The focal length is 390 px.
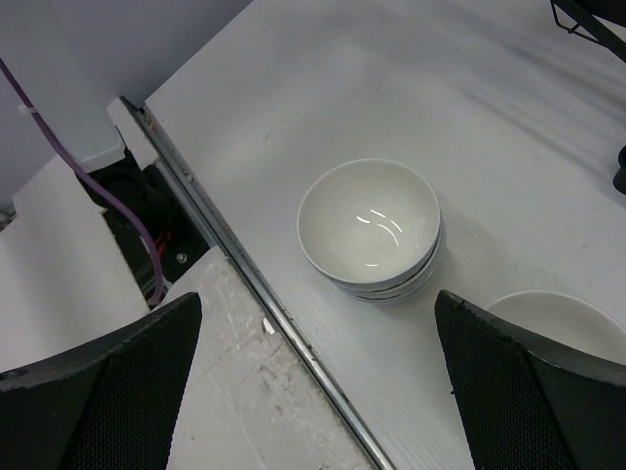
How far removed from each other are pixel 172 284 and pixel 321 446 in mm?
275

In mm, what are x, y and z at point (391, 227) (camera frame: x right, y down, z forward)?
(70, -7, 349)

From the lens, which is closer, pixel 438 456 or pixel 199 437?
pixel 438 456

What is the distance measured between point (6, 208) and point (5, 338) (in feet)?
0.829

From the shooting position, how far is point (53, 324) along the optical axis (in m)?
0.572

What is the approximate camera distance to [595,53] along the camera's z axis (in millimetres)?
420

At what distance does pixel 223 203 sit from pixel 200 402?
0.824ft

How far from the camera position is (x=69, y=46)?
0.358m

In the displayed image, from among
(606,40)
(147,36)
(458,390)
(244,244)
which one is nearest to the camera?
(458,390)

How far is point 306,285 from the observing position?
1.467 feet

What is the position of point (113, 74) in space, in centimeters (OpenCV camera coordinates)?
(-34.0, -27.4, 67.7)

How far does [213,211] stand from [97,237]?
0.199 meters

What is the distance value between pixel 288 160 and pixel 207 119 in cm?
17.8

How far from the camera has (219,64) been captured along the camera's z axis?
0.654 m

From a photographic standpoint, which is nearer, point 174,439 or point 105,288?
point 174,439

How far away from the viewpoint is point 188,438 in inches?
16.82

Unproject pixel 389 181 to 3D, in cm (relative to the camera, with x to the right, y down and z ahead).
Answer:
(6.7, -4.7, 34.6)

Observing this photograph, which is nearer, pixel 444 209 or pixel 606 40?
pixel 606 40

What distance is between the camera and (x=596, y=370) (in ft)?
0.239

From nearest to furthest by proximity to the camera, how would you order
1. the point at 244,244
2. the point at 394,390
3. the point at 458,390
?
the point at 458,390, the point at 394,390, the point at 244,244

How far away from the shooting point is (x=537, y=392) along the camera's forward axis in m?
0.078

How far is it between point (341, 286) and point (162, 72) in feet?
1.985

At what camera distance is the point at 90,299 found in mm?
562
